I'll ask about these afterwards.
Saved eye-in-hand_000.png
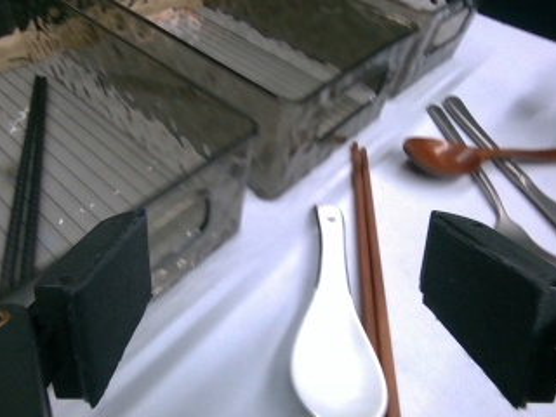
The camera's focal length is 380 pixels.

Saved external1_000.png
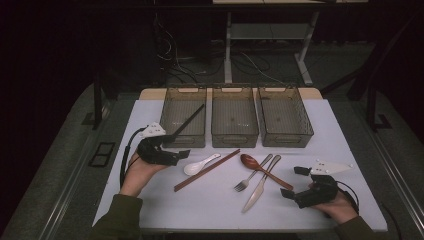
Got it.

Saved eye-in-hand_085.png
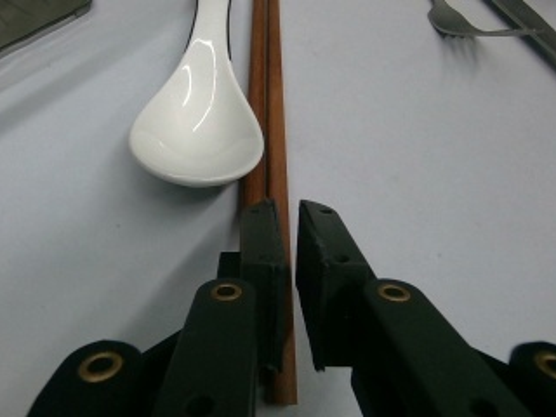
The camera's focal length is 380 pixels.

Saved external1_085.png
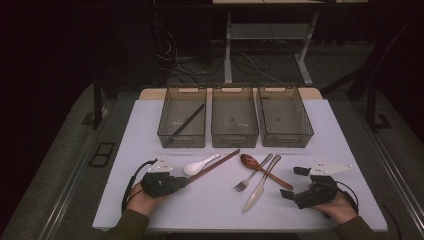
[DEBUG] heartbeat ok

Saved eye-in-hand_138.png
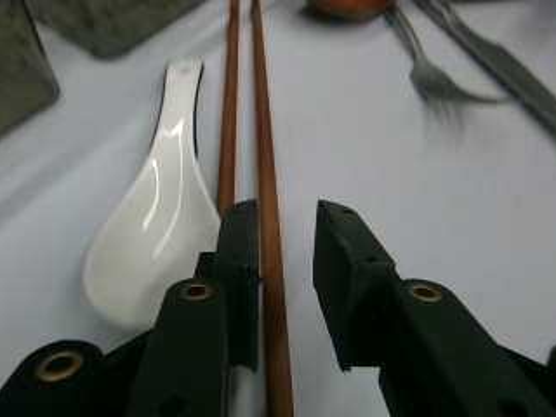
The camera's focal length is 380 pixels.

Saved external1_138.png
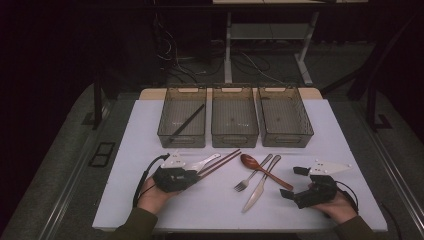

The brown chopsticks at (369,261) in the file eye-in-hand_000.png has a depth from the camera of two hundred twenty-six millimetres.
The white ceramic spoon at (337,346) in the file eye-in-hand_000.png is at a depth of one hundred eighty-two millimetres.
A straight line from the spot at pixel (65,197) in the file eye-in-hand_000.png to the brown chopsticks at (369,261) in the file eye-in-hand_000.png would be one hundred eighty-six millimetres long.
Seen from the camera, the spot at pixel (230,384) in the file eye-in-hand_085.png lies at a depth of fifty millimetres.
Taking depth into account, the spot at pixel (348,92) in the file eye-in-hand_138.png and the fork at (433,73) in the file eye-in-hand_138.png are fifty-one millimetres apart.
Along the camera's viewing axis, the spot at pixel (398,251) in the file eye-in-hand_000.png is two hundred thirty-nine millimetres out.
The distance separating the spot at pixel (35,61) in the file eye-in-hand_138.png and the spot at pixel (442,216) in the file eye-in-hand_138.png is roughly one hundred seventy-five millimetres.
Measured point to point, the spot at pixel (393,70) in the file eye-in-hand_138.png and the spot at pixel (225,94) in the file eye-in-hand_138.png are ninety-five millimetres apart.
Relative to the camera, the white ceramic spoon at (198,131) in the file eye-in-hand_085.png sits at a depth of one hundred twenty-six millimetres.
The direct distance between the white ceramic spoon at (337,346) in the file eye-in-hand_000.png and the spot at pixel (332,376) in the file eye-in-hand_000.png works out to sixteen millimetres.
